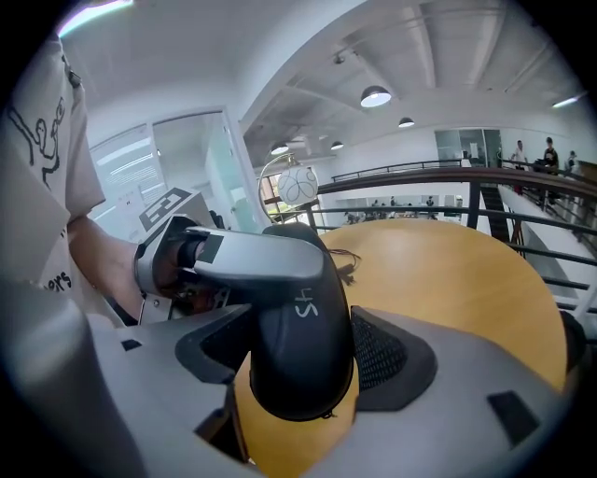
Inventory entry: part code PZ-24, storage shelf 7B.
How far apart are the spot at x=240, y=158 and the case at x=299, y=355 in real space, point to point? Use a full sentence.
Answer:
Taking depth into account, the spot at x=240, y=158 and the case at x=299, y=355 are 201.1 cm apart.
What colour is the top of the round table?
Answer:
The top of the round table is a yellowish-brown wood colour.
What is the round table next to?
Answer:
The round table is next to a railing that overlooks a lower floor.
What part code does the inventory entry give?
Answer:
The inventory entry gives the part code PZ-24.
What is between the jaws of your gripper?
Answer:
A dark, rounded, elongated object that looks like a case is between my gripper's jaws.
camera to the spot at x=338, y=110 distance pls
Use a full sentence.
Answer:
From where the picture was taken, the spot at x=338, y=110 is about 345.2 cm away.
